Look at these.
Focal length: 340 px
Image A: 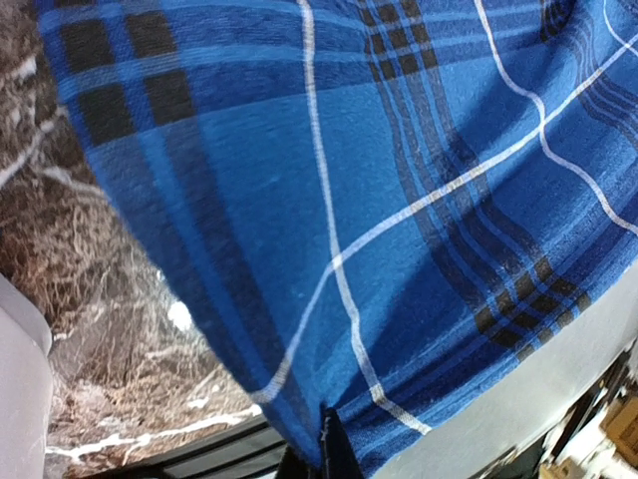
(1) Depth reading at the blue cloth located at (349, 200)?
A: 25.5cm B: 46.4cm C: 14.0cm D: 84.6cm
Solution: C
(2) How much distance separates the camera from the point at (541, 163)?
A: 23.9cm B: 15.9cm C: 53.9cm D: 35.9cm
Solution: B
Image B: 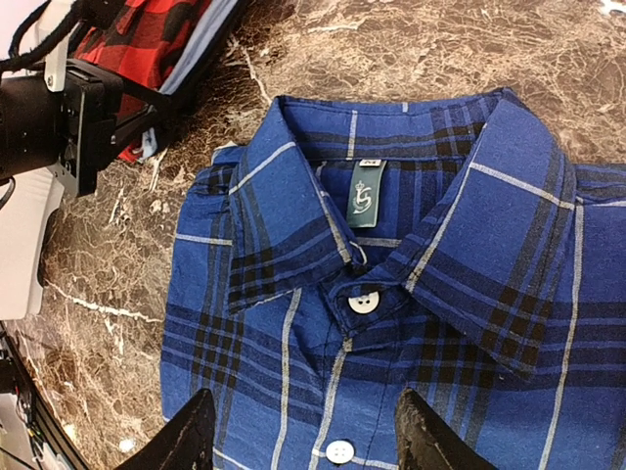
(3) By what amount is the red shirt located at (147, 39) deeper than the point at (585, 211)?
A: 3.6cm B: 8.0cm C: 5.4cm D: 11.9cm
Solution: D
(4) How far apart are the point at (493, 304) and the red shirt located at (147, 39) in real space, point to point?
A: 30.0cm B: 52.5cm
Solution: A
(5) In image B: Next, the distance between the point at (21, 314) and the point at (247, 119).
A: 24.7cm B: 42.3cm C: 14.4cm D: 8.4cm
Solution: B
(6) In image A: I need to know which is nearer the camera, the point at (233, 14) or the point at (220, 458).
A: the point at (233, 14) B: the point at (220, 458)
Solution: A
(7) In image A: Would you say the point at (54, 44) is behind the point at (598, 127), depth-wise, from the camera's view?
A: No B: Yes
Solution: A
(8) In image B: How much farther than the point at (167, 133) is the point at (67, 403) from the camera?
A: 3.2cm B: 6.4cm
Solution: B
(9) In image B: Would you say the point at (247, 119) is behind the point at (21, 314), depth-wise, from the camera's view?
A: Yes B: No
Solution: B
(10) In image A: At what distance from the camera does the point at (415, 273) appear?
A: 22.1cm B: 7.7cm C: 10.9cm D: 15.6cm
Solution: D
